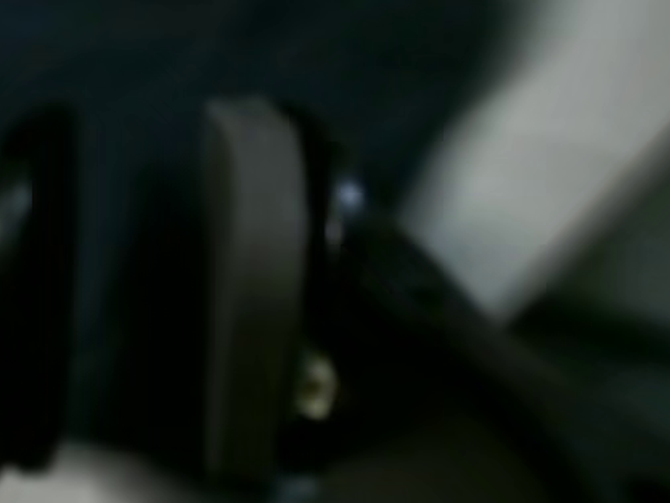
straight-line distance the t-shirt at (x=137, y=28) to the surface at (x=161, y=92) (centimetres): 1.0
distance from camera to the t-shirt at (x=137, y=28) (centimetres): 12.3
the surface at (x=331, y=44) observed depth (centimetres): 12.8
range to the surface at (x=82, y=29) (centimetres): 12.2
depth reading for the surface at (x=0, y=15) (centimetres): 12.0
